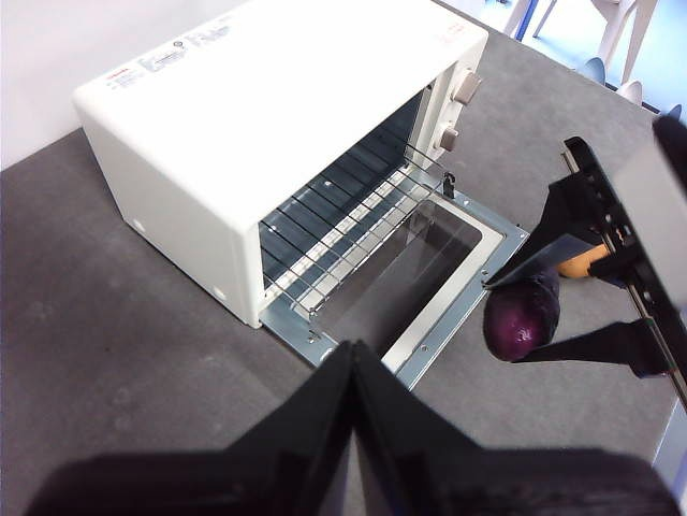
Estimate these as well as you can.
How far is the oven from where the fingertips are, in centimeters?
35.1 centimeters
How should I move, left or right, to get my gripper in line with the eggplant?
Right
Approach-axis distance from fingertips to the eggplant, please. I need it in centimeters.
16.9 centimeters
